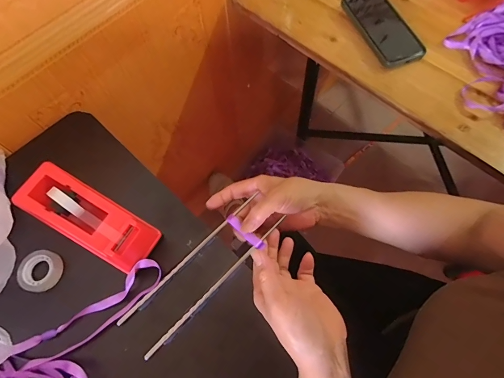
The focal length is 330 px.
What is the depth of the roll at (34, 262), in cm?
39.3
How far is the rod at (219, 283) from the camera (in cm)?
38.0
